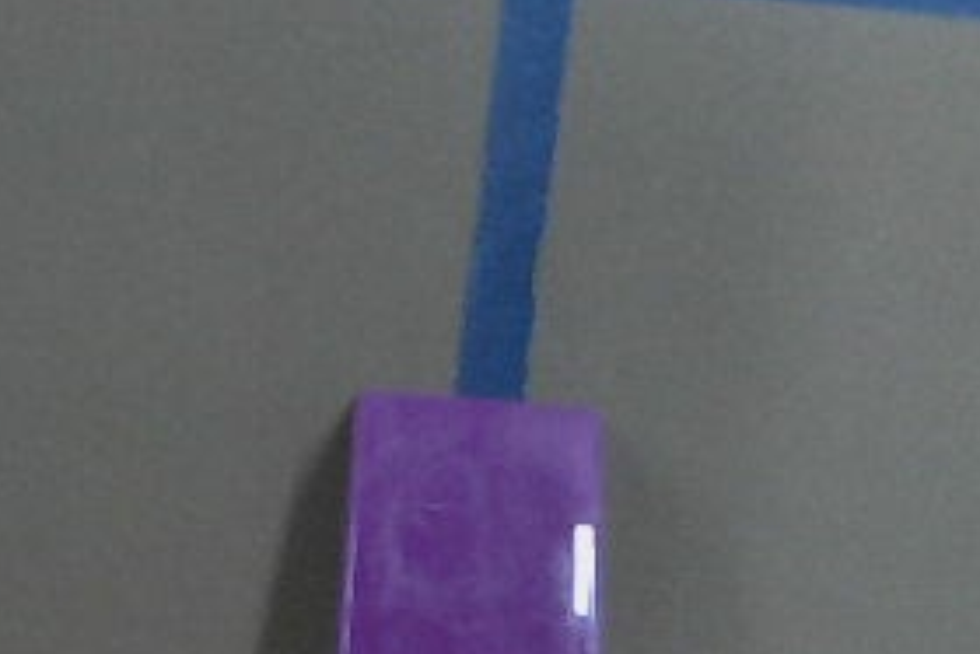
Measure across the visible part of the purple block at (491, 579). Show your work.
Real size ≈ 3.1 cm
Endpoints: (343, 570), (601, 587)
Apparent size = √((601 − 343)² + (587 − 570)²) = 259 px
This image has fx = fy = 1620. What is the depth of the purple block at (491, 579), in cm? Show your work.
Depth = focal length × real size / apparent size = 1620 × 3.1 / 259 = 19.4 cm
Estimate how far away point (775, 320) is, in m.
0.223
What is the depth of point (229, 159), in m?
0.229
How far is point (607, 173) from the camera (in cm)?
22.6
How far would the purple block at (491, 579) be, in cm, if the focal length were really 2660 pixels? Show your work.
Depth = focal length × real size / apparent size = 2660 × 3.1 / 259 = 31.8 cm
